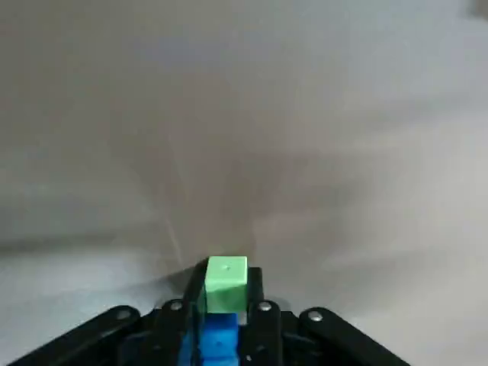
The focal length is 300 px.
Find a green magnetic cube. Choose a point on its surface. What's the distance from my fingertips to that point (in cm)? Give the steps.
Where the fingertips would meet: pixel (229, 283), depth ≈ 15.6 cm
Green magnetic cube: pixel (226, 277), depth ≈ 13.4 cm
Ahead = object depth - fingertip depth = 13.4 - 15.6 = -2.2 cm
Right of the fingertips ≈ 0.0 cm
Down from the fingertips ≈ -1.0 cm
Distance = sqrt(ahead^2 + right^2 + down^2) = sqrt((-2.2)^2 + 0.0^2 + (-1.0)^2) = 2.4 cm
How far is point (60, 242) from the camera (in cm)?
13.5
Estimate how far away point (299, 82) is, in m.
0.124
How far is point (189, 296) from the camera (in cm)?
11.9
